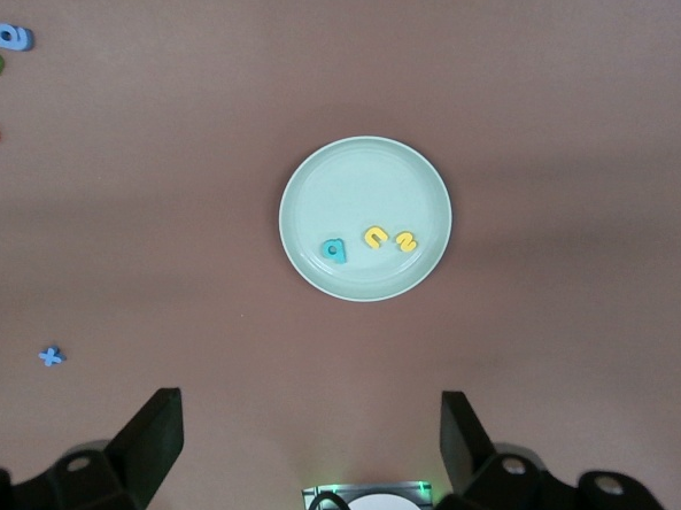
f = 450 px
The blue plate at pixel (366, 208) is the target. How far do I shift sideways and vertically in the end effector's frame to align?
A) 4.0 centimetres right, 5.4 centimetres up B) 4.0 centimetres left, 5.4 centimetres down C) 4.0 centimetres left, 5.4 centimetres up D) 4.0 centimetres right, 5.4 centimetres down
A)
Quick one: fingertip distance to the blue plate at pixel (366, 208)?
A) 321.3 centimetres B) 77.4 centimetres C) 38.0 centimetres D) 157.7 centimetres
C)
